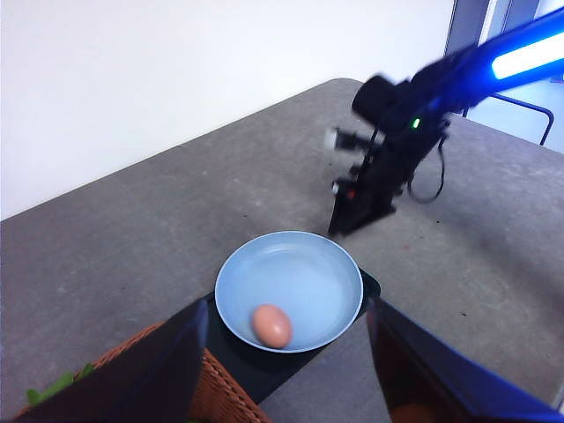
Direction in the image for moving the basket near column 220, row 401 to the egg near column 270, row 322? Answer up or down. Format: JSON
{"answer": "up"}

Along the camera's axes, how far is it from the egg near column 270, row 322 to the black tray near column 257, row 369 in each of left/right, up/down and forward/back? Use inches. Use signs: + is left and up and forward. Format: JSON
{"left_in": 0.6, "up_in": -2.1, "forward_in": -0.7}

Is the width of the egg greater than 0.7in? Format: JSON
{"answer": true}

